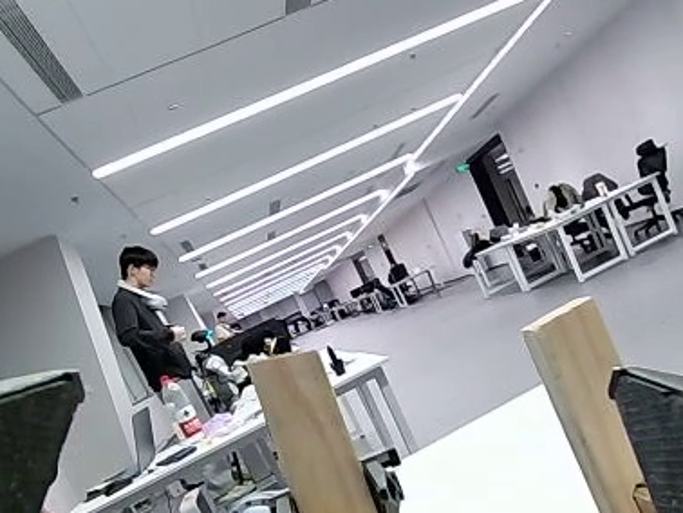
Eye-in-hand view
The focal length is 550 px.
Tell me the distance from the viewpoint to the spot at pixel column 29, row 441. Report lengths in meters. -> 0.075 m
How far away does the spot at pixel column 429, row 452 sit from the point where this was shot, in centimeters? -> 85.2 cm
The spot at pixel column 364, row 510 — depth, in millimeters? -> 244 mm
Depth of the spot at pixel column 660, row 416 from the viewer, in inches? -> 3.1 in
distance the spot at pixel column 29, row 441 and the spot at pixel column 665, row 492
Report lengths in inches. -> 3.7 in
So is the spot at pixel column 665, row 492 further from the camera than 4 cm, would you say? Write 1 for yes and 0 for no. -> 1
